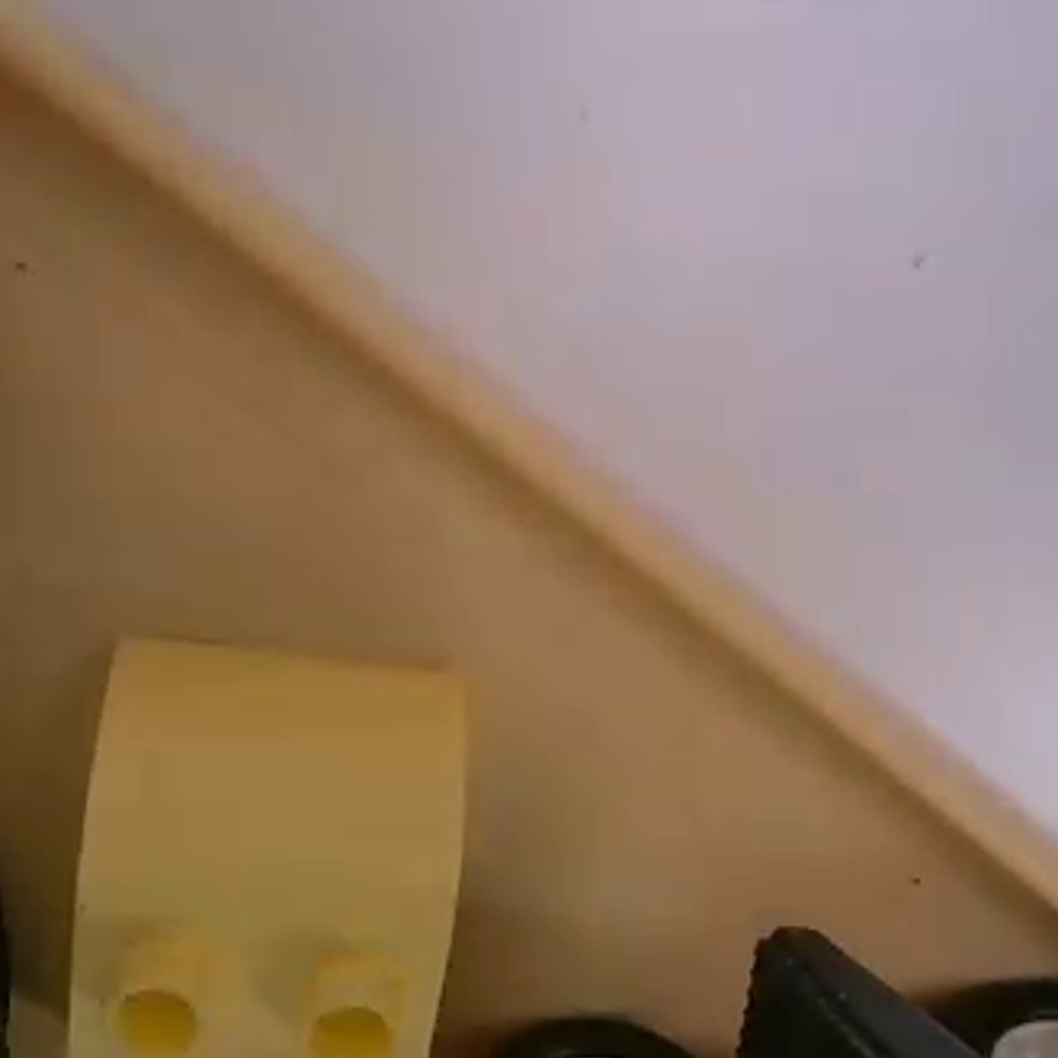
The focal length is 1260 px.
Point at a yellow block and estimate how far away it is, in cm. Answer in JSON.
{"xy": [274, 854], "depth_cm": 10.5}
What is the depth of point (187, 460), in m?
0.11
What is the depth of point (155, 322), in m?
0.11
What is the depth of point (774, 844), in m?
0.13
